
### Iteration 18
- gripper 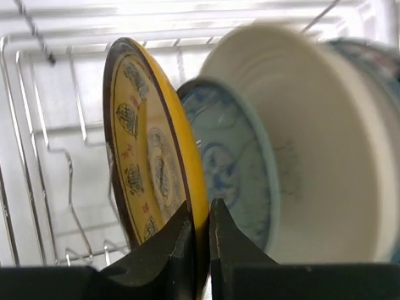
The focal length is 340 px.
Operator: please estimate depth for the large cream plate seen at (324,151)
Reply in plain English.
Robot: The camera is 7.1 in from the large cream plate seen at (324,151).
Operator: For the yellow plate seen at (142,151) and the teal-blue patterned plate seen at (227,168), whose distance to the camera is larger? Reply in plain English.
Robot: Farther: the teal-blue patterned plate

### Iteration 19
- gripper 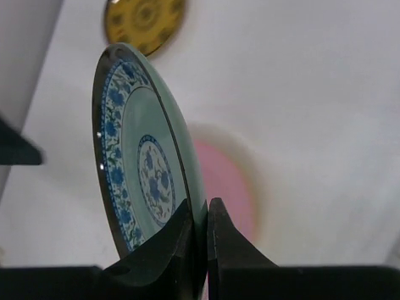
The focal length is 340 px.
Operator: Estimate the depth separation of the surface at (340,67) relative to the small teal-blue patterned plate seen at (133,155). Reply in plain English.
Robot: 5.7 in behind.
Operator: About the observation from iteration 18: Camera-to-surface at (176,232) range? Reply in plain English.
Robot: That's 4.0 in.
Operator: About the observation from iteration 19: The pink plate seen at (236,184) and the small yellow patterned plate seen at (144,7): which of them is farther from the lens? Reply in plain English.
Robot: The small yellow patterned plate, it's more distant.
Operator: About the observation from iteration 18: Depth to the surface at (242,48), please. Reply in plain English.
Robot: About 8.7 in from the camera.
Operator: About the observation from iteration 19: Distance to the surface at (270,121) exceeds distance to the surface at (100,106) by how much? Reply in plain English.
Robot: Looks like 6.5 in.
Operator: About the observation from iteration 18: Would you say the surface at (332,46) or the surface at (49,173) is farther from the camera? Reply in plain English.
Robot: The surface at (49,173), it's more distant.
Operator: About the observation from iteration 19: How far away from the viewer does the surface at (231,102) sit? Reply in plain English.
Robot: I'd estimate 16.4 in.
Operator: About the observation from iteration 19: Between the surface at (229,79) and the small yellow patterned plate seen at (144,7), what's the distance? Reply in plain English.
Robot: 7.5 in
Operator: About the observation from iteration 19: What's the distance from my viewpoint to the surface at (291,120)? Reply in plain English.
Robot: Depth: 14.8 in.
